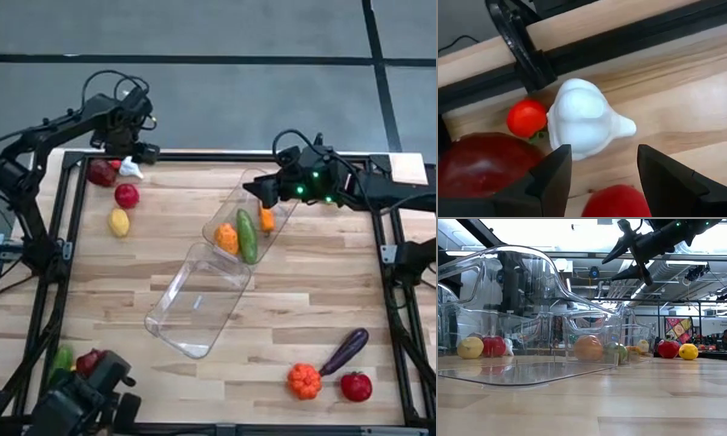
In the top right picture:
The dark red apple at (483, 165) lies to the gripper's left.
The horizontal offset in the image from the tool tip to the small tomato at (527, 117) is 5.8 cm left.
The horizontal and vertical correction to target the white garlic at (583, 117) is 1.3 cm left and 1.1 cm up.
